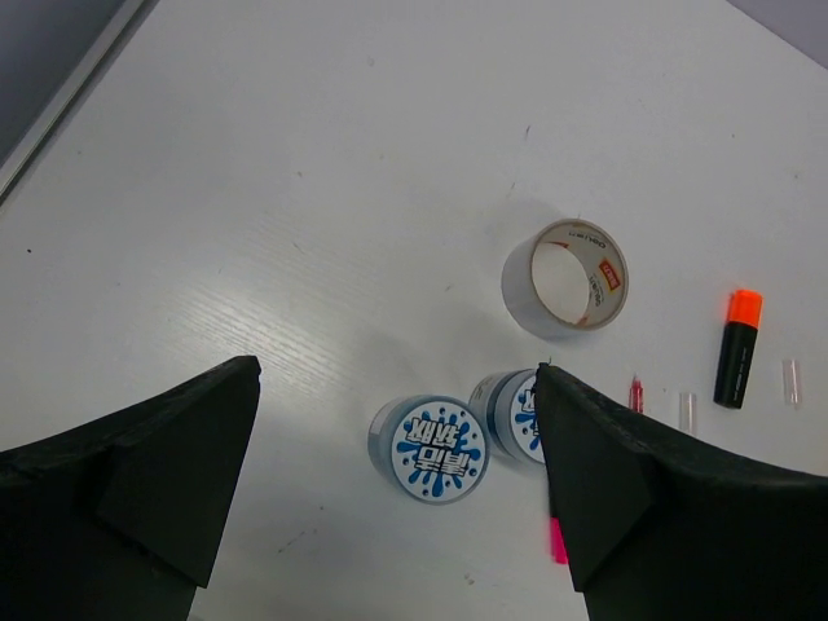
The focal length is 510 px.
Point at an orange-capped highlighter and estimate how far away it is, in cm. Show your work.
Pixel: (745, 303)
Endpoints: (724, 407), (749, 291)
Size in the image = √((749 − 724)² + (407 − 291)²) = 119 px
True size ≈ 10.6 cm
Depth = focal length × true size / size in the image = 510 × 10.6 / 119 = 45.4 cm
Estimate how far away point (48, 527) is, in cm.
6.6
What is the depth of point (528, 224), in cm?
41.9
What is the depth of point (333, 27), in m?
0.404
